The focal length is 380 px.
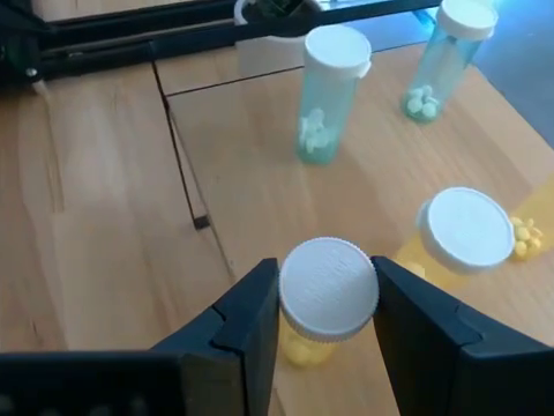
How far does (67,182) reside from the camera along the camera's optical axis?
348 mm

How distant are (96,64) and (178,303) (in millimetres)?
293

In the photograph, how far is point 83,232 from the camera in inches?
12.75

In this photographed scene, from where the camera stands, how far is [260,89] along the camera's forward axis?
8.51 inches

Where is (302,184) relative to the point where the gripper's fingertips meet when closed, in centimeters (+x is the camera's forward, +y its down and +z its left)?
(7.5, -3.0, 0.3)

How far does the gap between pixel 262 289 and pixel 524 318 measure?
0.442 ft

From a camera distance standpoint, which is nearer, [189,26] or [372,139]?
[372,139]

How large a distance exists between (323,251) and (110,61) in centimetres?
42.0

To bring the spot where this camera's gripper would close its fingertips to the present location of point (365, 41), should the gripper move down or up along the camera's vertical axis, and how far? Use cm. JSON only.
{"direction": "up", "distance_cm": 8.5}

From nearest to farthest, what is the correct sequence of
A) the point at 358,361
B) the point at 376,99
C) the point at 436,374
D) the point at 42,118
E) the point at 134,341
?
the point at 436,374 < the point at 358,361 < the point at 376,99 < the point at 134,341 < the point at 42,118

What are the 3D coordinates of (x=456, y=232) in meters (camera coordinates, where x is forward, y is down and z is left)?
(0.106, 0.007, -0.052)

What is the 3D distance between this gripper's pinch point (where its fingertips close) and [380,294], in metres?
0.020

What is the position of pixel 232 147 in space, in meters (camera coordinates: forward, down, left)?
(0.194, -0.031, 0.023)

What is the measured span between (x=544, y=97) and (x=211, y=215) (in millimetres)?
2096

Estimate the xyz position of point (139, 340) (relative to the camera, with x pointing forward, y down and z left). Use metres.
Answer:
(0.282, 0.098, 0.102)

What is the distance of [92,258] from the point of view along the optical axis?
1.026ft

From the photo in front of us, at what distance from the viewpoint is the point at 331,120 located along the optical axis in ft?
0.564

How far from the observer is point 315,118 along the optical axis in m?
0.172

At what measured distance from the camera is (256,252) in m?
0.165

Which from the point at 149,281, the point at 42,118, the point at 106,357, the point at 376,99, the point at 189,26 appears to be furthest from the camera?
the point at 189,26

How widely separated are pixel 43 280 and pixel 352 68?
0.943 feet

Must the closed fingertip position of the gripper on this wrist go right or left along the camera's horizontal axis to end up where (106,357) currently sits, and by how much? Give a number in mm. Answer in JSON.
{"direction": "left", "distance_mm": 32}

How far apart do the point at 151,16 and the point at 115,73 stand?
0.088m

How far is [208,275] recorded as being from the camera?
0.311 m

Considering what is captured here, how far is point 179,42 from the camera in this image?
185 millimetres

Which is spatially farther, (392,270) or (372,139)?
(372,139)

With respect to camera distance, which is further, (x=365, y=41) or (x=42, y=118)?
(x=42, y=118)
